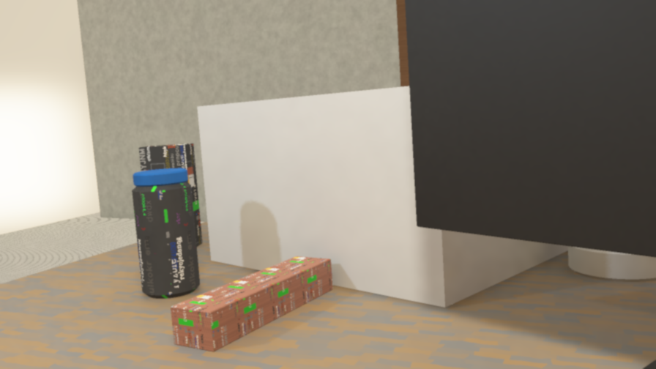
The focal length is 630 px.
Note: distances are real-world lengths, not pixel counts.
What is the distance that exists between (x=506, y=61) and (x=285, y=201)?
37.0 cm

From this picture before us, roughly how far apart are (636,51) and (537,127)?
0.281ft

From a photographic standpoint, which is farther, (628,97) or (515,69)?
(515,69)

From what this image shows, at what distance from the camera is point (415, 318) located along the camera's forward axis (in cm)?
60.7

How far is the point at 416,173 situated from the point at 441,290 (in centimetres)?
13.6

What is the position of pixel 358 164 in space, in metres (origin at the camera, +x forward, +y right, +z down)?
(0.684, 0.033, -0.022)

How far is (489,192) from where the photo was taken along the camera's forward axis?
19.87 inches

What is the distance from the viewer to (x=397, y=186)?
64.9 centimetres

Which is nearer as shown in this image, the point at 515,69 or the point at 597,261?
the point at 515,69

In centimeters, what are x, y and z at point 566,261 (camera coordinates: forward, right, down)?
(78.0, 29.4, 9.4)

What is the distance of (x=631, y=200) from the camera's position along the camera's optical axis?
418 millimetres

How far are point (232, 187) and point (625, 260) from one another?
485 millimetres

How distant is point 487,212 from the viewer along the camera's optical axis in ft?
1.667

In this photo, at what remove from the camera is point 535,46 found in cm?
45.8

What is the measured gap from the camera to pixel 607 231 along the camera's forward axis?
43.4cm

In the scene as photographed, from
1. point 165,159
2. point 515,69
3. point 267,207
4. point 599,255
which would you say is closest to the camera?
point 515,69

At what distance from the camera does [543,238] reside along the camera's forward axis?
0.472 meters

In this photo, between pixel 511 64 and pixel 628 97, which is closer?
pixel 628 97

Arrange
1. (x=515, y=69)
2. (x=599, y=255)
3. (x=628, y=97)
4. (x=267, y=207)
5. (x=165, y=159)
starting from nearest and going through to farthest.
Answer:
(x=628, y=97) → (x=515, y=69) → (x=599, y=255) → (x=267, y=207) → (x=165, y=159)

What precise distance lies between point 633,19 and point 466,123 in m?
0.149

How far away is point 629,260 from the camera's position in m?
0.670

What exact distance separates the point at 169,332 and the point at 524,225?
1.145 ft

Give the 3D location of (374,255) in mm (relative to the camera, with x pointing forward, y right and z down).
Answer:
(684, 50, 77)
